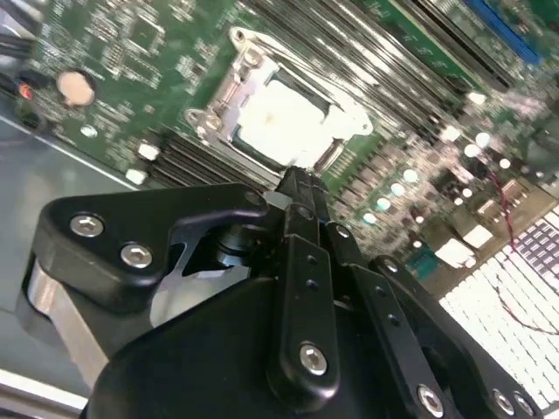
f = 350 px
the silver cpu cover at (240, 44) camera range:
196 mm
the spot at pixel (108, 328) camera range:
64 mm
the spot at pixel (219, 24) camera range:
192 mm
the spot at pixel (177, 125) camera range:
222 mm
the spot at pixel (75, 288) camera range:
67 mm
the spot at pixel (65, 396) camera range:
119 mm
